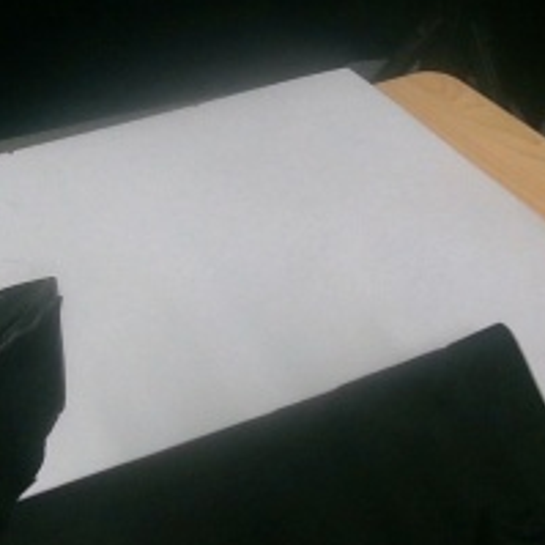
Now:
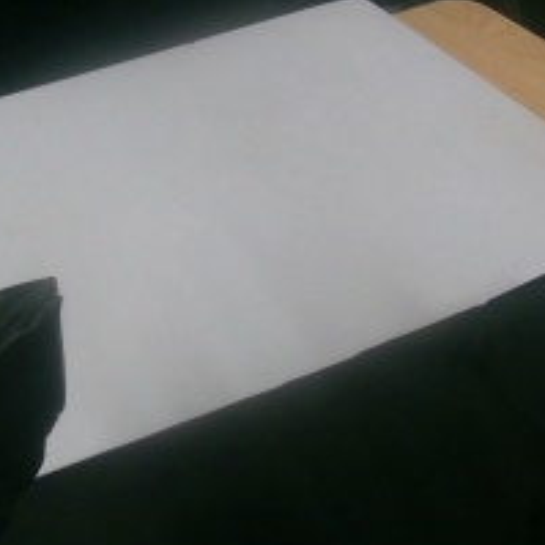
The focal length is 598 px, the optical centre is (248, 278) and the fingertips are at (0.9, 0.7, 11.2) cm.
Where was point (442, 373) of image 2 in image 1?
[409, 404]
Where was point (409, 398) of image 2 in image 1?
[380, 424]
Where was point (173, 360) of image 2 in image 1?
[175, 387]
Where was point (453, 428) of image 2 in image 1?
[416, 451]
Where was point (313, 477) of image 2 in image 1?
[296, 489]
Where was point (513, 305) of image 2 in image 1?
[469, 349]
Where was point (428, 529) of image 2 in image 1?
[392, 534]
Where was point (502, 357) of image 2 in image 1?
[459, 392]
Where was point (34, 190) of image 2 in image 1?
[55, 233]
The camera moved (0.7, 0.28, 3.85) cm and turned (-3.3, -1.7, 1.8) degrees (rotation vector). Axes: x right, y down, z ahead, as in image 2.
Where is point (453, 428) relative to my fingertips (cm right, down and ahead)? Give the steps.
Match in image 1: (416, 451)
Lens distortion: small
Corrected for the turn = (416, 451) rotated by (3.3, 1.7, -1.8) degrees = (438, 410)
Parallax in y = 410 - 428 = -18 px
Pixels from centre = 410 - 278 = 132 px
Depth = (focal length × move down - pixels from centre × move ahead) / parallax = (598 × 0.28 - 132 × 3.85) / (-18) = (167.44 - 508.2) / (-18) = -340.76 / (-18) = 18.9 cm
Right of the camera = (x - centre x) × depth / focal length = (453 - 248) × 18.9 / 598 = 6.5 cm
Down from the camera = (y - centre y) × depth / focal length = (428 - 278) × 18.9 / 598 = 4.7 cm
Offset = (right, down, depth) - fingertips = (6.5, 4.7, 18.9) - (0.9, 0.7, 11.2) = (5.6, 4.0, 7.7) cm
Between the fingers? no
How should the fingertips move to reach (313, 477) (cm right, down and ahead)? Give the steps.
Match in image 1: (296, 489)
Lens distortion: small
Corrected for the turn = (296, 489) rotated by (3.3, 1.7, -1.8) degrees = (319, 450)
Parallax in y = 450 - 477 = -27 px
Pixels from centre = 450 - 278 = 172 px
Depth = (focal length × move down - pixels from centre × move ahead) / parallax = (598 × 0.28 - 172 × 3.85) / (-27) = (167.44 - 662.2) / (-27) = -494.76 / (-27) = 18.3 cm
Right of the camera = (x - centre x) × depth / focal length = (313 - 248) × 18.3 / 598 = 2.0 cm
Down from the camera = (y - centre y) × depth / focal length = (477 - 278) × 18.3 / 598 = 6.1 cm
Offset = (right, down, depth) - fingertips = (2.0, 6.1, 18.3) - (0.9, 0.7, 11.2) = (1.1, 5.4, 7.1) cm
Between the fingers? no
